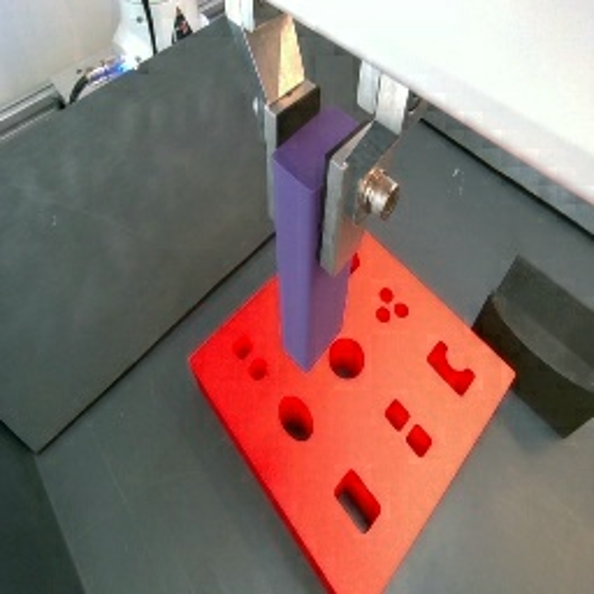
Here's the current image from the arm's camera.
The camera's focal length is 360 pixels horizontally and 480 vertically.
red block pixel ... 351,430
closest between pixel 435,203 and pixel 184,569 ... pixel 184,569
